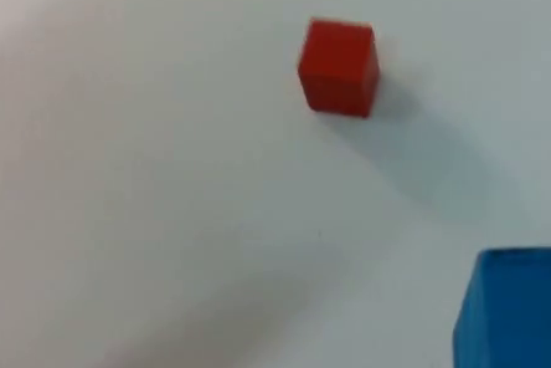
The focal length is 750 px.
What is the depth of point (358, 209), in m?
0.325
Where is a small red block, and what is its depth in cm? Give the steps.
Pixel: (338, 67)
Edge pixels: (333, 113), (346, 22)
Apparent size = √((346 - 333)² + (113 - 22)²) = 92 px
Physical size ≈ 4.0 cm
Depth = focal length · physical size / apparent size = 750 · 4.0 / 92 = 32.6 cm
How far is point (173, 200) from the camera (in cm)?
33.5
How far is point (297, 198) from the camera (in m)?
0.330
